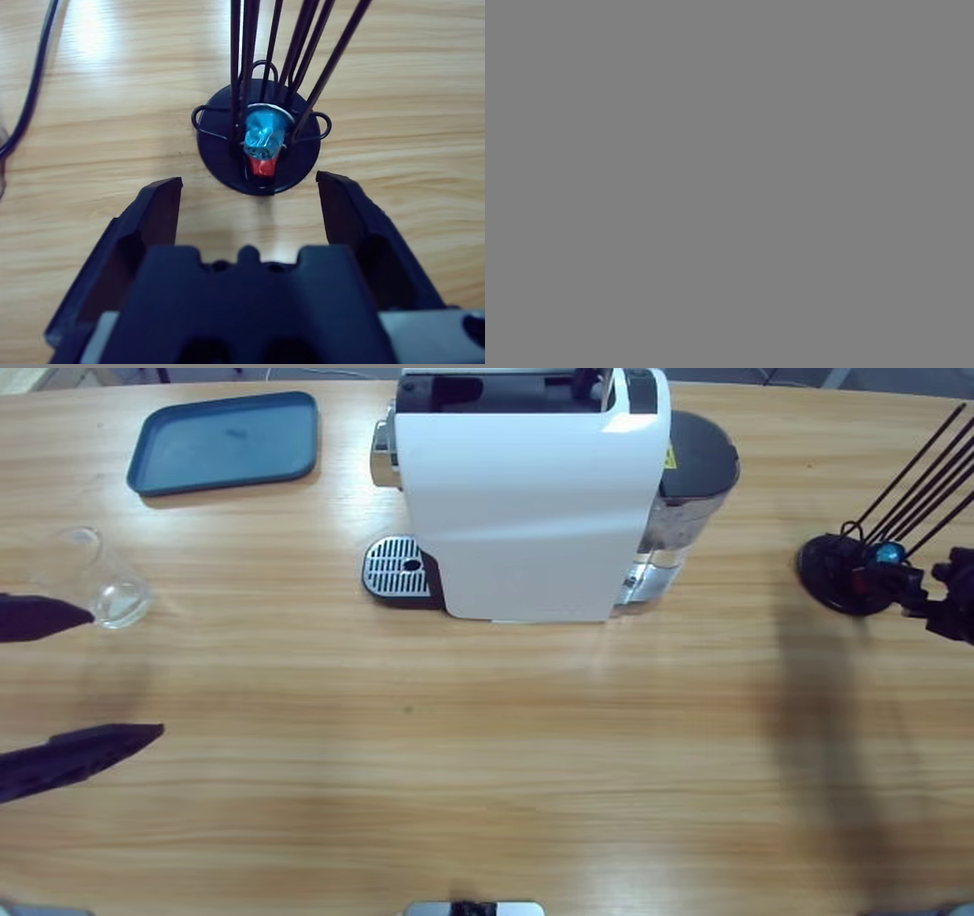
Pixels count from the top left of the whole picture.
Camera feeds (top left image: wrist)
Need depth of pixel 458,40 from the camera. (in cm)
Seen from the camera, pixel 458,40 lies at a depth of 26 cm.

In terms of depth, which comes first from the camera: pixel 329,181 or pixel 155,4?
Pixel 329,181 and pixel 155,4 differ in depth, and the closer of them is pixel 329,181.

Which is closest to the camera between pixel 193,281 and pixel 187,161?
Between pixel 193,281 and pixel 187,161, the lens is nearest to pixel 193,281.

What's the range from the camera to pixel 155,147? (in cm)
Measured from the camera, pixel 155,147 is 21 cm away.

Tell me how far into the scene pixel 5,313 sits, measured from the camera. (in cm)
The scene depth at pixel 5,313 is 17 cm.

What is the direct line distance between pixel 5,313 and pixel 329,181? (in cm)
A string stretched from pixel 5,313 to pixel 329,181 would measure 25 cm.

